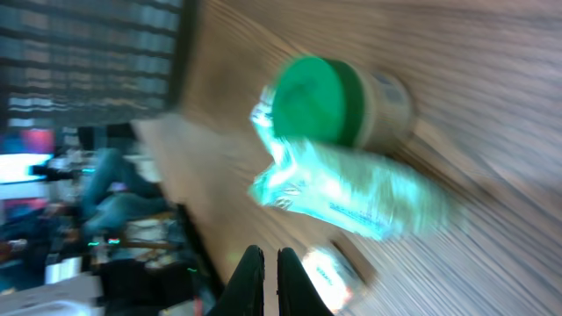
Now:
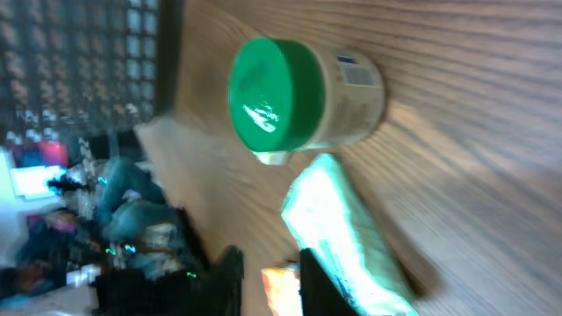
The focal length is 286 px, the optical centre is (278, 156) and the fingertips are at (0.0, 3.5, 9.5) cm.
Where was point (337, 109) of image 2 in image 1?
[377, 125]
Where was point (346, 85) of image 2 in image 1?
[385, 104]
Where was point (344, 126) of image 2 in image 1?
[378, 140]
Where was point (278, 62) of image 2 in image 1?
[330, 81]
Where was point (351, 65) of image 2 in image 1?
[388, 86]
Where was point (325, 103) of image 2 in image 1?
[366, 119]
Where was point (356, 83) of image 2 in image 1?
[391, 103]
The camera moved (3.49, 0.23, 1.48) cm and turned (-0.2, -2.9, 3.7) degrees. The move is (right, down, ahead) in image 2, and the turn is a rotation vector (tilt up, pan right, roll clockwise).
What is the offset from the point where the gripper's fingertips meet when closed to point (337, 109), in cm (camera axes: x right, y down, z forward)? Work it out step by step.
Match in image 1: (377, 125)
Lens distortion: small
Corrected for the turn = (377, 125) rotated by (0.2, 2.9, -3.7) degrees = (391, 116)
Disparity in x = 391 - 337 = 54 px
Pixels from centre = 391 - 278 = 113 px
Depth = (focal length · move right - pixels from centre · move ahead) / disparity = (286 · 3.49 - 113 · 1.48) / 54 = (998.14 - 167.24) / 54 = 830.9 / 54 = 15.4 cm
Right of the camera = (x - centre x) · depth / focal length = (337 - 278) · 15.4 / 286 = 3.2 cm
Down from the camera = (y - centre y) · depth / focal length = (109 - 156) · 15.4 / 286 = -2.5 cm
From the fingertips = (right, down, depth) - fingertips = (3.2, -2.5, 15.4) - (0.0, 3.5, 9.5) = (3.2, -6.0, 5.9) cm
Would the fingertips close on that exact spot? no
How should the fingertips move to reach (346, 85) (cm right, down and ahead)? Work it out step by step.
Match in image 1: (385, 104)
Lens distortion: small
Corrected for the turn = (385, 104) rotated by (0.2, 2.9, -3.7) degrees = (398, 94)
Disparity in x = 398 - 346 = 52 px
Pixels from centre = 398 - 278 = 120 px
Depth = (focal length · move right - pixels from centre · move ahead) / disparity = (286 · 3.49 - 120 · 1.48) / 52 = (998.14 - 177.6) / 52 = 820.54 / 52 = 15.8 cm
Right of the camera = (x - centre x) · depth / focal length = (346 - 278) · 15.8 / 286 = 3.8 cm
Down from the camera = (y - centre y) · depth / focal length = (85 - 156) · 15.8 / 286 = -3.9 cm
From the fingertips = (right, down, depth) - fingertips = (3.8, -3.9, 15.8) - (0.0, 3.5, 9.5) = (3.8, -7.4, 6.3) cm
Would the fingertips close on that exact spot? no
